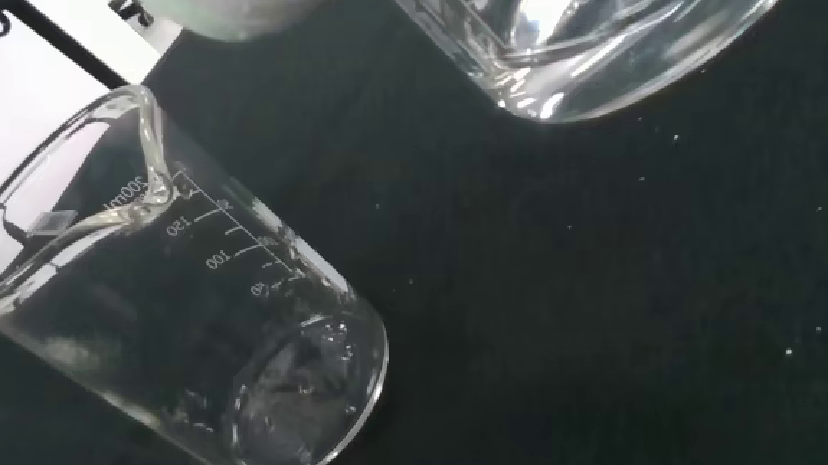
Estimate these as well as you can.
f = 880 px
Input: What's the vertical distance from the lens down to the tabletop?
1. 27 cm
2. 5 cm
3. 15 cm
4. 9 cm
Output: 3
